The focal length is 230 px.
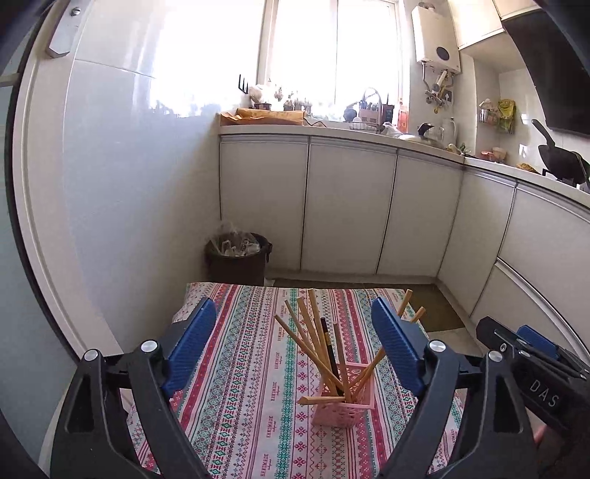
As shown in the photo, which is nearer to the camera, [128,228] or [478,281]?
[128,228]

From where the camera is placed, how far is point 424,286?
1.178 metres

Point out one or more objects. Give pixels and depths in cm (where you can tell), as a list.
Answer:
- striped tablecloth [243, 387]: 33.7 cm
- dark bin [238, 254]
- glossy white wall [129, 184]: 41.3 cm
- pink perforated holder [341, 411]: 24.0 cm

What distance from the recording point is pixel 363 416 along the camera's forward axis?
28.8 centimetres

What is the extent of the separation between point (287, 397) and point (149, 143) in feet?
2.119

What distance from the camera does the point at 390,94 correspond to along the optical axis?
130.8 cm

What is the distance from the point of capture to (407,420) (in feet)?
0.868

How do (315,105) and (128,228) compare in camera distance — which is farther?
(315,105)

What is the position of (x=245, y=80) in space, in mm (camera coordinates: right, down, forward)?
(-302, -979, 1110)

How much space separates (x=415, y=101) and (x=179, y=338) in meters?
1.796

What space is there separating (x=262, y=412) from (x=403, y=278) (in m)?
1.101

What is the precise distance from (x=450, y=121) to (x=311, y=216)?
1.242 m

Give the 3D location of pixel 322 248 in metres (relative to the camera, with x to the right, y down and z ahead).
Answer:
(0.131, 0.036, 1.105)

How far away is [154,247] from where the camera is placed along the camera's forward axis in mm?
545

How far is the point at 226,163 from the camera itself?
0.957m

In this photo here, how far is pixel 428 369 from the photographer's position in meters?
0.062

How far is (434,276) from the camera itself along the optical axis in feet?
3.793

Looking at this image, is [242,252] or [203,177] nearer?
[203,177]
